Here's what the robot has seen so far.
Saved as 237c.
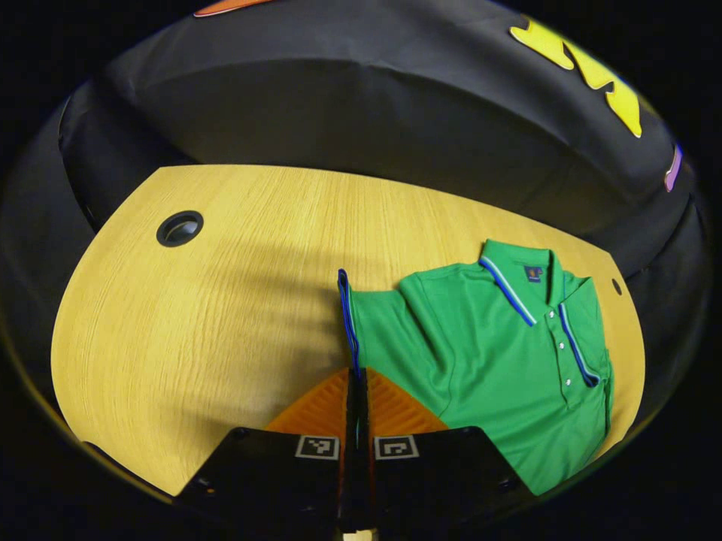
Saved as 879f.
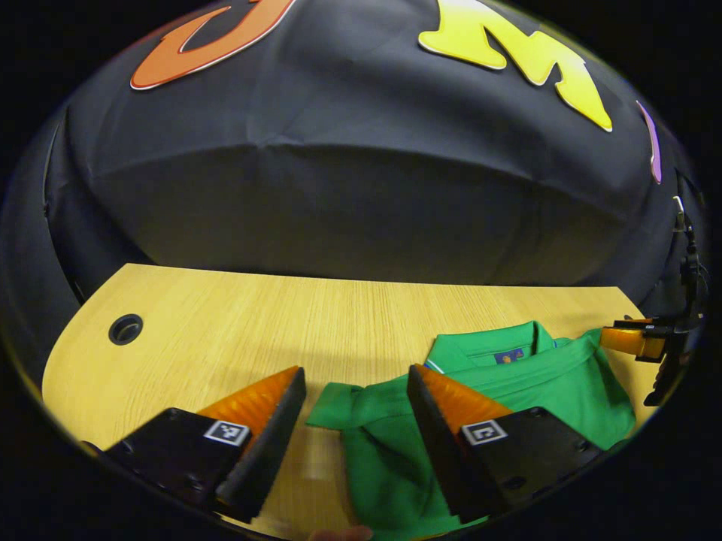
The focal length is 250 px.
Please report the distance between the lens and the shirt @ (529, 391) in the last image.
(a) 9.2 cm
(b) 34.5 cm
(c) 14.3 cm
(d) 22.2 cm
(c) 14.3 cm
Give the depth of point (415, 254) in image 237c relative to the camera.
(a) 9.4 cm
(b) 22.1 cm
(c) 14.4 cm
(b) 22.1 cm
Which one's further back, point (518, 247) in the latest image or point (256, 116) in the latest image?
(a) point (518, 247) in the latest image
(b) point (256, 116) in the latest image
(a) point (518, 247) in the latest image
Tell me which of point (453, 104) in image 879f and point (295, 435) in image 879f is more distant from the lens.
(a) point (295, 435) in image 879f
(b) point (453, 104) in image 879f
(b) point (453, 104) in image 879f
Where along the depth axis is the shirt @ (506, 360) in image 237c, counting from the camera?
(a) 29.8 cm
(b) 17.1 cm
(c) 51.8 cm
(b) 17.1 cm
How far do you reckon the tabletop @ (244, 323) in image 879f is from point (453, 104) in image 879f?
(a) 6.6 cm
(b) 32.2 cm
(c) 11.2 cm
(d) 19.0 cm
(b) 32.2 cm
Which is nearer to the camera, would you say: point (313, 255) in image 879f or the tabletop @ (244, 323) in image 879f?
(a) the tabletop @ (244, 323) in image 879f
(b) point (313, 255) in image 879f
(a) the tabletop @ (244, 323) in image 879f
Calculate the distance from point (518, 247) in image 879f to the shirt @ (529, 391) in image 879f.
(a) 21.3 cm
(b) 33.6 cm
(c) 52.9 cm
(a) 21.3 cm
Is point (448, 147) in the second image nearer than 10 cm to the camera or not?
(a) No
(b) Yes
(a) No
